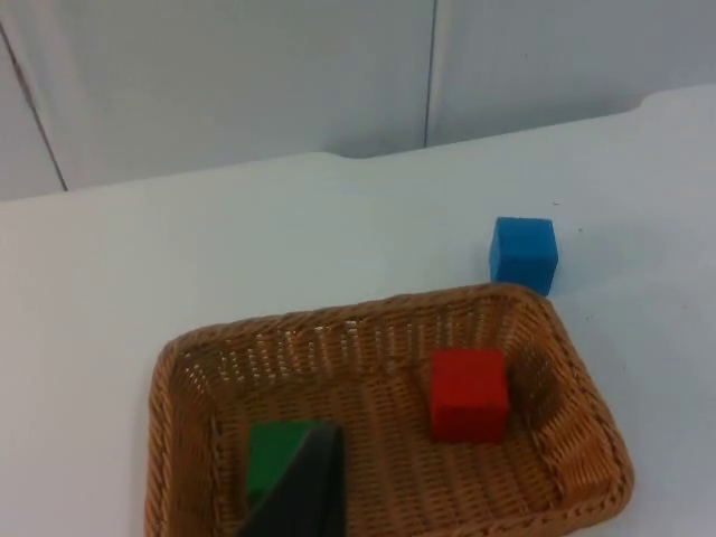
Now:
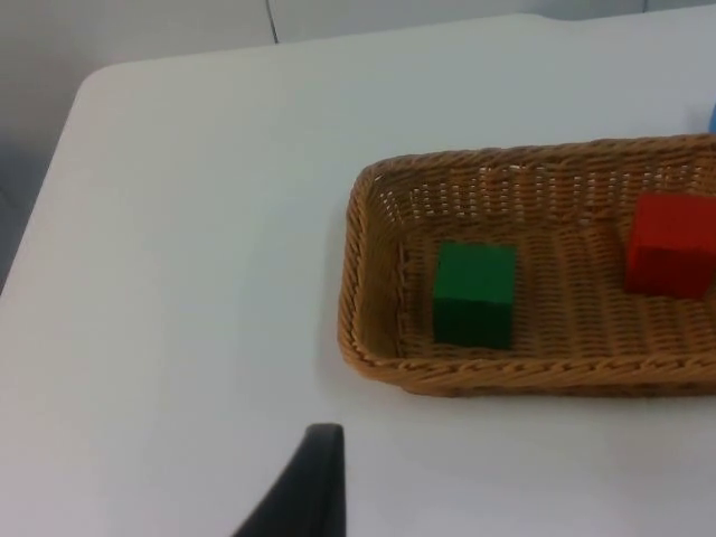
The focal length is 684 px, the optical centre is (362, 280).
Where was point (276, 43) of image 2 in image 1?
[65, 190]
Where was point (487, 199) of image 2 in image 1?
[296, 360]
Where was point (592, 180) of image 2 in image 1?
[391, 333]
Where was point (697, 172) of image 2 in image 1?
[481, 318]
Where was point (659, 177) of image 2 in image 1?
[450, 325]
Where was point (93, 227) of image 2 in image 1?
out of view
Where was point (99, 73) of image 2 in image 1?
out of view
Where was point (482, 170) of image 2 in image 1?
[288, 334]
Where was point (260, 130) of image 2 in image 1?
[51, 292]
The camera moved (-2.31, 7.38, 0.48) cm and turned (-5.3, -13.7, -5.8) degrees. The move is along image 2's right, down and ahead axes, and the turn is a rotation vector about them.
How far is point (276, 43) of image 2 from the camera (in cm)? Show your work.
Same point in image 1: (65, 190)
Lens distortion: small
With the camera's turn undone = (65, 190) rotated by (5.3, 13.7, 5.8) degrees = (254, 113)
Disparity in y = 113 − 43 = 70 px
Pixels from centre = 113 − 280 = -167 px
Depth = (focal length × move down − pixels from centre × move ahead) ÷ disparity = (684 × 7.38 − (-167) × 0.48) ÷ 70 = (5047.92 − (-80.16)) ÷ 70 = 5128.08 ÷ 70 = 73.3 cm
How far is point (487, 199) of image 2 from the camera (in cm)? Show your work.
Same point in image 1: (296, 360)
Lens distortion: small
With the camera's turn undone = (296, 360) rotated by (5.3, 13.7, 5.8) degrees = (456, 298)
Disparity in y = 298 − 199 = 99 px
Pixels from centre = 298 − 280 = 18 px
Depth = (focal length × move down − pixels from centre × move ahead) ÷ disparity = (684 × 7.38 − 18 × 0.48) ÷ 99 = (5047.92 − 8.64) ÷ 99 = 5039.28 ÷ 99 = 50.9 cm
